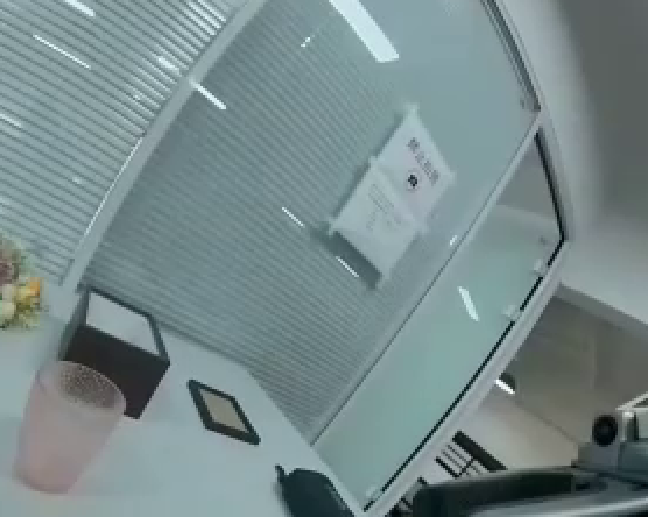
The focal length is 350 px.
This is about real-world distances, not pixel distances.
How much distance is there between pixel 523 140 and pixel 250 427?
1.68 metres

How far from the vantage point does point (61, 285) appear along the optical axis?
2.195 feet

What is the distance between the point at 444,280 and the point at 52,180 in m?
1.37

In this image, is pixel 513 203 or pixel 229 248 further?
pixel 513 203

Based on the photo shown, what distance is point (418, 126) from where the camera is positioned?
3.951 feet

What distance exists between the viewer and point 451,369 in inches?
74.73

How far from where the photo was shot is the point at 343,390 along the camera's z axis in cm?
133.7

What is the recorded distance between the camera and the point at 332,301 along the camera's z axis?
118.1 cm

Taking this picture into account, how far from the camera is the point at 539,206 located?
201.9 centimetres

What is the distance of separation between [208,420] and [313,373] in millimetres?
748

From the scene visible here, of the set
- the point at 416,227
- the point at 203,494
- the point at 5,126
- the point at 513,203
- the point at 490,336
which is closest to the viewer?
the point at 203,494

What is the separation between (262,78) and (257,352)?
30.05 inches

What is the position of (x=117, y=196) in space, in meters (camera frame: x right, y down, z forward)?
(-0.445, -0.163, 0.726)

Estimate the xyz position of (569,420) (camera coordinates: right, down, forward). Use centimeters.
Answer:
(335.9, 183.7, 403.1)

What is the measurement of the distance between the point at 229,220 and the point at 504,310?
1818 millimetres

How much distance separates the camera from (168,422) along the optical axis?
0.42 m

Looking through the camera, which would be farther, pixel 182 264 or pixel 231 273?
pixel 231 273

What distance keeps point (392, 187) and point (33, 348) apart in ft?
3.53

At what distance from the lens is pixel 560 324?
13.985 feet

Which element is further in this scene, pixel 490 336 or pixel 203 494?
pixel 490 336

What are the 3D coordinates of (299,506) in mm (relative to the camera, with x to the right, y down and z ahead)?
(-20, 321, 384)

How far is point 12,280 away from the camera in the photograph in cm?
40.5

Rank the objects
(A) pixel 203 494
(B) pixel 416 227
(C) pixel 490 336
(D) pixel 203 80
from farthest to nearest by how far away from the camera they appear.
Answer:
(C) pixel 490 336 → (B) pixel 416 227 → (D) pixel 203 80 → (A) pixel 203 494
